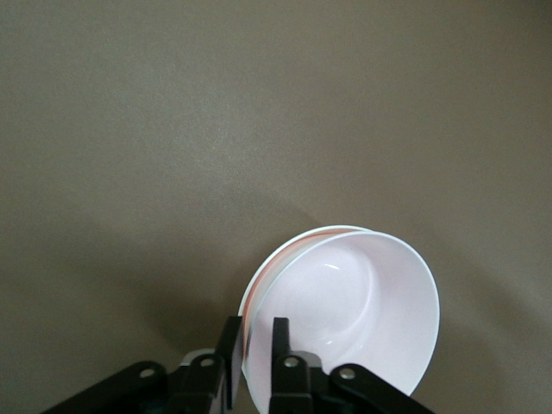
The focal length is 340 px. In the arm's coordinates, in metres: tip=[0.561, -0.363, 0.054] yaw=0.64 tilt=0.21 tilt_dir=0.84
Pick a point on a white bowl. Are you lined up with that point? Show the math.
White bowl: pixel (259, 290)
Going straight down, the gripper lands at: (246, 303)
Gap right in the image ≈ 0.004 m
Gap up in the image ≈ 0.020 m
Image right, in the arm's axes = (cos(yaw), sin(yaw)) = (cos(0.64), sin(0.64)) = (0.802, 0.597)
Image up, in the arm's axes = (-sin(yaw), cos(yaw)) = (-0.597, 0.802)
Move = gap right × image right + gap up × image up = 0.004 × (0.802, 0.597) + 0.020 × (-0.597, 0.802) = (-0.009, 0.018) m
Target = tip + move = (0.561, -0.363) + (-0.009, 0.018) = (0.552, -0.345) m
Distance to move = √((-0.009)² + 0.018²) = 0.02012 m
Lined up (within 0.02 m)? 0.02012 ≥ 0.02, so no
